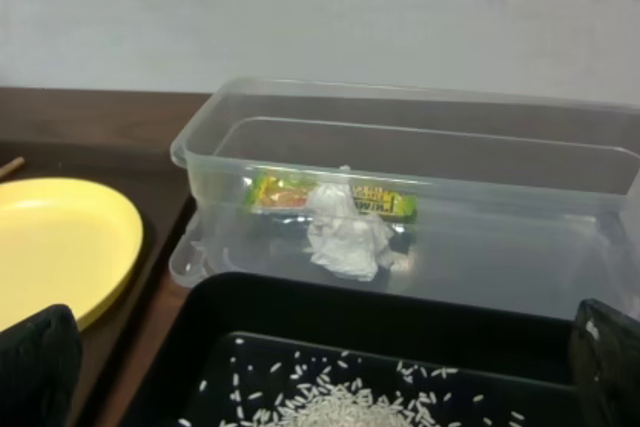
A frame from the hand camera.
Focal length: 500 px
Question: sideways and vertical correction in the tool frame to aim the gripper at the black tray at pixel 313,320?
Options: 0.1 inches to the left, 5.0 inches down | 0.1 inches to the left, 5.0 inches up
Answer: 0.1 inches to the left, 5.0 inches down

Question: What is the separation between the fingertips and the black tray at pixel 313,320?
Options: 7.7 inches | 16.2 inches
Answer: 7.7 inches

